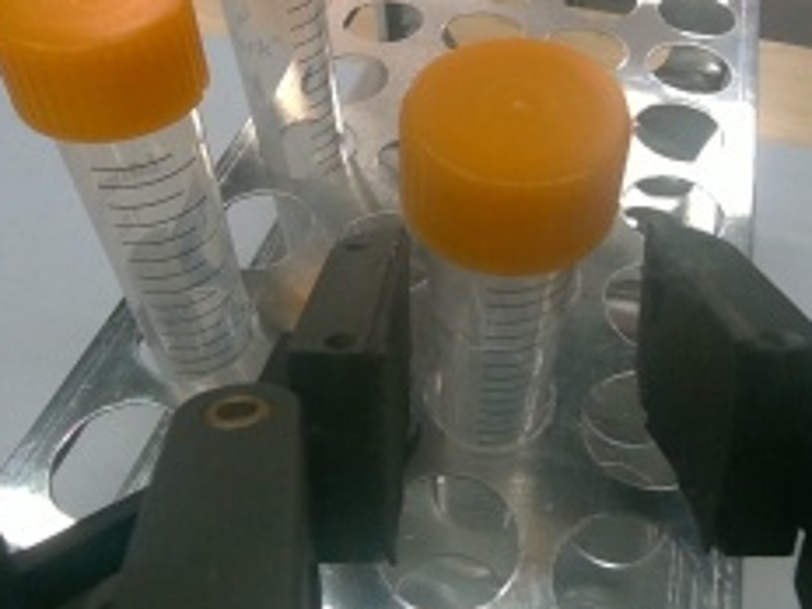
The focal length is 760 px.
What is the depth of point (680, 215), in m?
0.14
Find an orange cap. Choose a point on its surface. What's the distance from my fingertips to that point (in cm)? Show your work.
Where the fingertips would meet: at (532, 341), depth: about 11.2 cm
Orange cap: at (516, 124), depth: about 6.6 cm
Forward = object depth - fingertip depth = 6.6 - 11.2 = -4.6 cm
Right of the fingertips: about -0.5 cm
Down from the fingertips: about -2.1 cm
Distance = sqrt(forward^2 + right^2 + down^2) = sqrt((-4.6)^2 + (-0.5)^2 + (-2.1)^2) = 5.1 cm
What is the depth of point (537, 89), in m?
0.07
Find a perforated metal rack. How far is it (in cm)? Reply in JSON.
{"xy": [551, 607], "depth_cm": 9.4}
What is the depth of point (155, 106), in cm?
8.0
